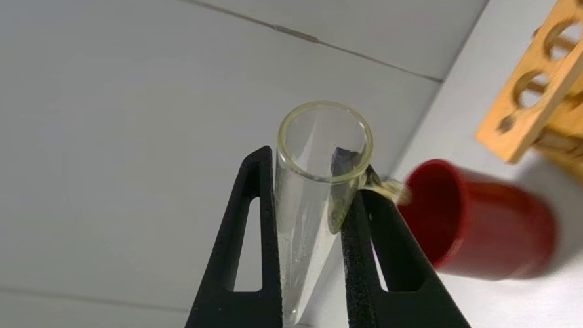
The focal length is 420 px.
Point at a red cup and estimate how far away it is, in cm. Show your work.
Position in the image: (474, 224)
Opposite edges: (460, 275), (494, 179)
Size in pixels = √((494 - 460)² + (275 - 179)²) = 102 px
Actual size ≈ 7.1 cm
Distance = focal length · actual size / size in pixels = 420 · 7.1 / 102 = 29.2 cm
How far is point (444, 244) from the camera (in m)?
0.339
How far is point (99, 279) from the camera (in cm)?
54.7
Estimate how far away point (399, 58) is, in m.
0.445
